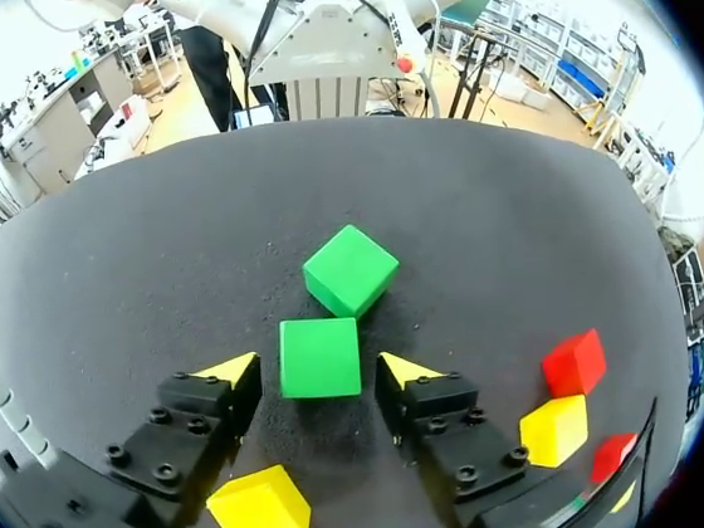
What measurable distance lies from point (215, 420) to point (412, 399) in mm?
57

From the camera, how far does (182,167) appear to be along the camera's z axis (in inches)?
6.78

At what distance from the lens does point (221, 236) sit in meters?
0.147

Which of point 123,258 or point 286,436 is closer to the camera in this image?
point 286,436

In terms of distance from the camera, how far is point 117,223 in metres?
0.144

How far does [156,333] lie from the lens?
0.376 ft

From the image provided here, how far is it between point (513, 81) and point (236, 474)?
120.74 inches

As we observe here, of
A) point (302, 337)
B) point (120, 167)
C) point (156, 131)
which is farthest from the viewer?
point (156, 131)

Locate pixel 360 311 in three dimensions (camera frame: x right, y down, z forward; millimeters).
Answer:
(4, 20, 111)

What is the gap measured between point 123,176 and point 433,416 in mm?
281

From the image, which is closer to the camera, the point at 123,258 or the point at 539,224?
the point at 123,258

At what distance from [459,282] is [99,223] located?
272 mm

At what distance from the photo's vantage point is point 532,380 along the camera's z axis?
0.121 meters

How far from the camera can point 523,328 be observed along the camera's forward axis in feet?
0.444

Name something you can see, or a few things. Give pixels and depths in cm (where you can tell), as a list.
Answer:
- green cube [321,358]: 9.3 cm
- yellow cube [259,508]

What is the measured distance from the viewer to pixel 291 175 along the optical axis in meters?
0.173

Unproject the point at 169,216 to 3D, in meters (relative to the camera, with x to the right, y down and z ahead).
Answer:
(-0.125, -0.033, 0.150)

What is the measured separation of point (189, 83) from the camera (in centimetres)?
173.4
